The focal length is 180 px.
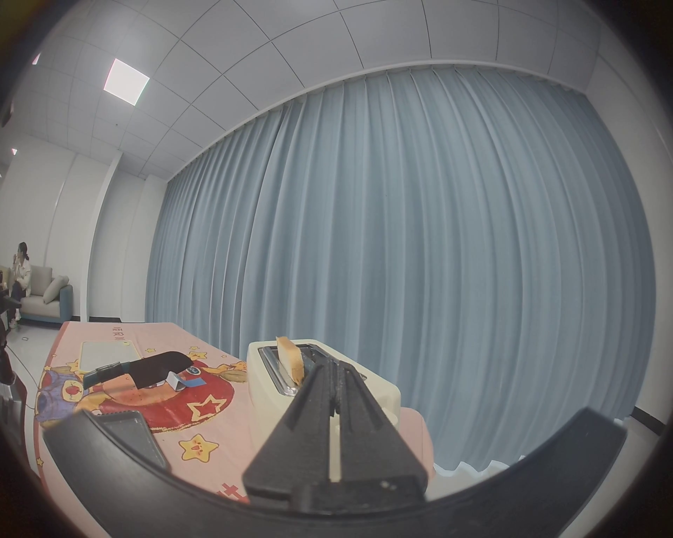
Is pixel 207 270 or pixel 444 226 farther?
pixel 207 270

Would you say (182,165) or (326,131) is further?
(182,165)

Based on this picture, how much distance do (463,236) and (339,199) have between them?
2.294ft

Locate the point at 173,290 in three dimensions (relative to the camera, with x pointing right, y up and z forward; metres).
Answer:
(-2.008, -0.276, 1.770)

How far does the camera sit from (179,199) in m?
2.163

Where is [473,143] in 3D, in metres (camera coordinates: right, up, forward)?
(0.795, 0.723, 0.762)

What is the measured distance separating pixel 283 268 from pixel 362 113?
49.29 inches

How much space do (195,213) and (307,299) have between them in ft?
6.067

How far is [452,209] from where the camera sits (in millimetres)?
794

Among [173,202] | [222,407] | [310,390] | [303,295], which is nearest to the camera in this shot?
[310,390]

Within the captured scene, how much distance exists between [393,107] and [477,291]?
1.287 m

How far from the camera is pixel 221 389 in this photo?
331 mm

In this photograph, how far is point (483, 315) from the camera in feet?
2.238

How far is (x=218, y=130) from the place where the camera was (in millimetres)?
1766

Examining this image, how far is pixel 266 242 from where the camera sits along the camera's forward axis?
122.4 cm

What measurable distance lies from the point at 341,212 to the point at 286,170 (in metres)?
0.612

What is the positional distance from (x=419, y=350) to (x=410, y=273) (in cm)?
37.2

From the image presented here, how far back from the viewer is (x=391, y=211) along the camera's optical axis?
3.011 feet

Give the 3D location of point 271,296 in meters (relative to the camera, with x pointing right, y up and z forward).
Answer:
(-0.417, -0.182, 1.121)

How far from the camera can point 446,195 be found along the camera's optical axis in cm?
80.9

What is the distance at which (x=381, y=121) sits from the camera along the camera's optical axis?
3.365ft

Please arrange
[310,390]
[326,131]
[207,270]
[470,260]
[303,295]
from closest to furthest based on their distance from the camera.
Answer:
[310,390] < [470,260] < [303,295] < [326,131] < [207,270]

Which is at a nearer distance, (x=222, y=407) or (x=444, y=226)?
(x=222, y=407)
